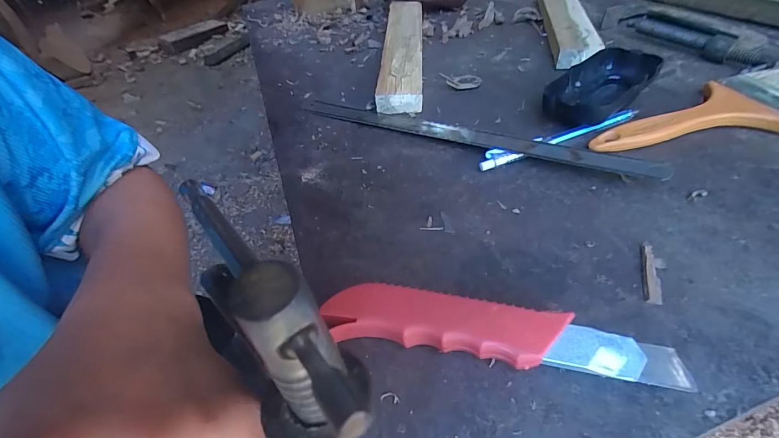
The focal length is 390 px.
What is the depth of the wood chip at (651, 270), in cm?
20.1
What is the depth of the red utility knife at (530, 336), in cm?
17.6
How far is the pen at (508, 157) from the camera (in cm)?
28.9
